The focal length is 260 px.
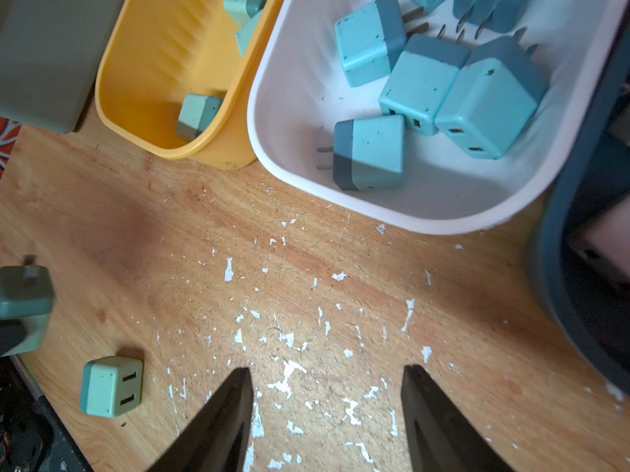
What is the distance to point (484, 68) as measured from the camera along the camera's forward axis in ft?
0.426

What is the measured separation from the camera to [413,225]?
11.7 cm

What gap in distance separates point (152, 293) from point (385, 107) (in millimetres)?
266

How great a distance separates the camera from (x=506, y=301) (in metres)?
0.152

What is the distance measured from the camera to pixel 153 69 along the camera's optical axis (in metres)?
0.268

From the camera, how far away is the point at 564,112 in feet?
0.320

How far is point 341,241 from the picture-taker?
0.199 meters

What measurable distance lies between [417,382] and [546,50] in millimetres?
195

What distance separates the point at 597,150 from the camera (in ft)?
0.458

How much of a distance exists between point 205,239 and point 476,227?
22.5 cm

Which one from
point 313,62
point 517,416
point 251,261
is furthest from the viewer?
point 251,261

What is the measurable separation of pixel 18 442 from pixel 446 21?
1.854ft

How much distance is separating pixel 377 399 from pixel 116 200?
0.335m

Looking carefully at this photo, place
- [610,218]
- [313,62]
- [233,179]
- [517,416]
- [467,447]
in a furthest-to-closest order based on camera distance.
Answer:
1. [233,179]
2. [313,62]
3. [517,416]
4. [610,218]
5. [467,447]

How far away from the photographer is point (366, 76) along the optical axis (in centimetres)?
19.3

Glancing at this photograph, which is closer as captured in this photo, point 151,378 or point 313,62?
point 313,62

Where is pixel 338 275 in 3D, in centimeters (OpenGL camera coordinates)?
(1.8, -2.7, -19.7)

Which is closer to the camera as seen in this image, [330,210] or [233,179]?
[330,210]

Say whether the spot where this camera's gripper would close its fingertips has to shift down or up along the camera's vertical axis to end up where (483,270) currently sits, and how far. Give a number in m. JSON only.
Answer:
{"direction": "up", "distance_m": 0.029}

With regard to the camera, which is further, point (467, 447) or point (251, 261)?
point (251, 261)

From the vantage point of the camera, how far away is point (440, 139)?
0.175m

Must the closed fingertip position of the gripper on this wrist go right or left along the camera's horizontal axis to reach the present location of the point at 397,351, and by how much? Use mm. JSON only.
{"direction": "right", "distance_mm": 49}

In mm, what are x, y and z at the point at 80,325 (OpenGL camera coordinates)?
(-263, -94, -312)

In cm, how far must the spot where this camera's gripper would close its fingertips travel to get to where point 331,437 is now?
12.0

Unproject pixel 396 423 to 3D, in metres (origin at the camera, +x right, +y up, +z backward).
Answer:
(0.052, -0.111, -0.169)

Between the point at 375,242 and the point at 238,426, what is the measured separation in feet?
0.433

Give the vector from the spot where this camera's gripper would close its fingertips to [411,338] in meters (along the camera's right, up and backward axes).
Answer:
(0.058, -0.014, -0.075)
